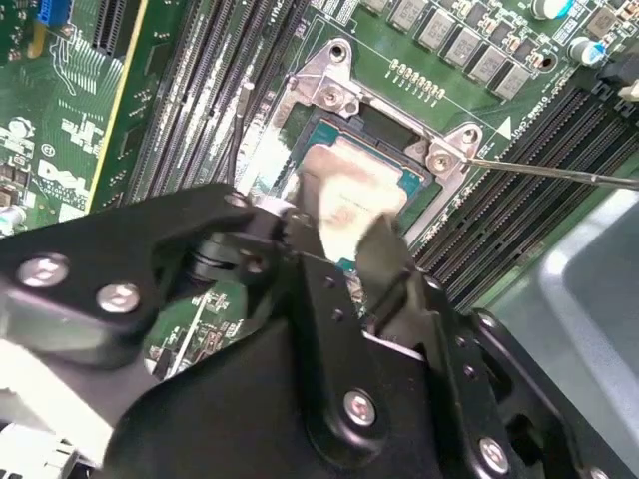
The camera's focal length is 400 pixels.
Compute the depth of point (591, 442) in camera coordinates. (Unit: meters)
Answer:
Close to 0.08 meters.
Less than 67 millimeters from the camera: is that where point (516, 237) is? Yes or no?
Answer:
no
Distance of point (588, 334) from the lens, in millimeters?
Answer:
Depth: 141 millimeters.
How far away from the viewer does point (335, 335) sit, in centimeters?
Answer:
Its depth is about 7 centimeters.
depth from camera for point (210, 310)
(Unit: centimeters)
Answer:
I'd estimate 20 centimeters.
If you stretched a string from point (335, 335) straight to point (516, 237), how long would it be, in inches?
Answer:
About 5 inches apart.
